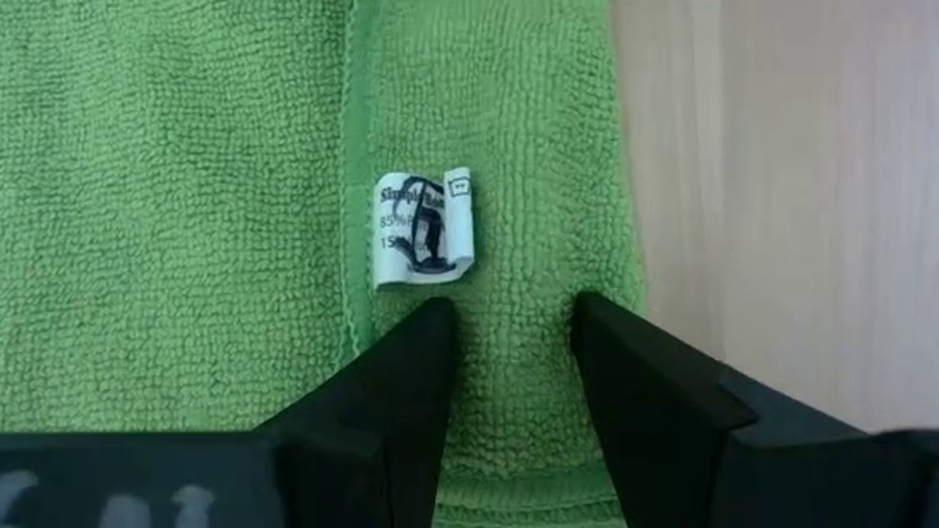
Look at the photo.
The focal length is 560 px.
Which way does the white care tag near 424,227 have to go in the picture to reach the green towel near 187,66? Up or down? up
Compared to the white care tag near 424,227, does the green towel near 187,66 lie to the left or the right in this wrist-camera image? left
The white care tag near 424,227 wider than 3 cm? no
